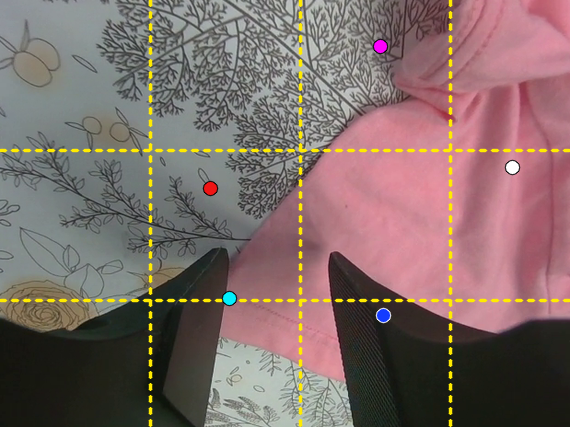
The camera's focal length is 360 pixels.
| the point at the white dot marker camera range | 6.0 inches |
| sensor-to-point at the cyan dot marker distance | 6.5 inches |
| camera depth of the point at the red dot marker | 5.4 inches |
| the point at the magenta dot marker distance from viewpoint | 4.8 inches |
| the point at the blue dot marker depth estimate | 3.2 inches |
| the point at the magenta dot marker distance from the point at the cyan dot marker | 4.7 inches |
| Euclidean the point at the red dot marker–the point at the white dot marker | 5.0 inches |
